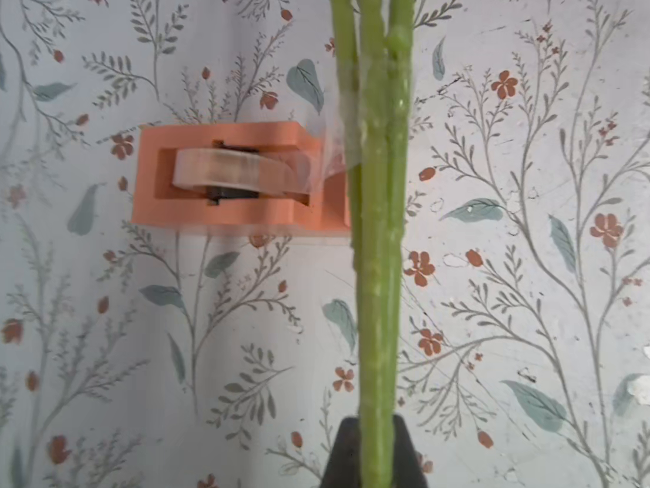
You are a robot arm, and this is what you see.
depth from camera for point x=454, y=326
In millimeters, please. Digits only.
199
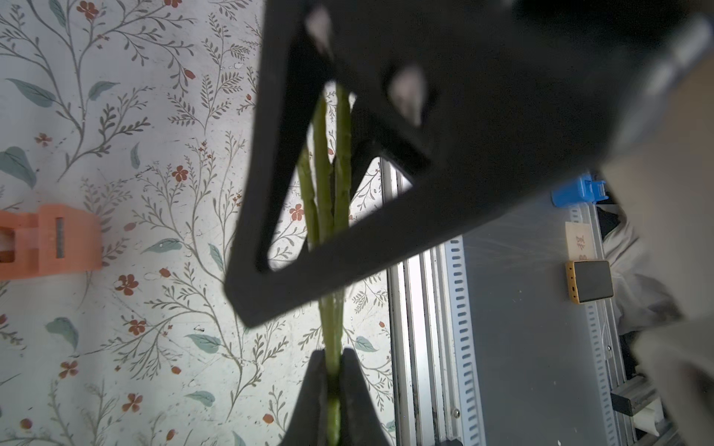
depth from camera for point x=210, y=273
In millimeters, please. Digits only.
244
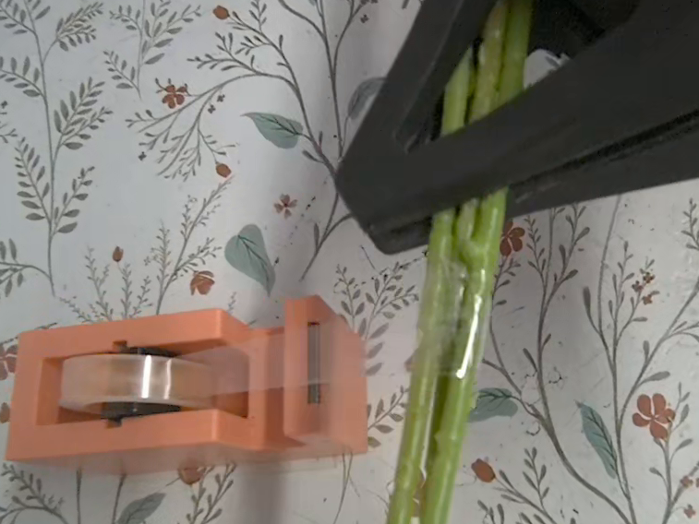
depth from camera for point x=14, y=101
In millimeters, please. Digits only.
365
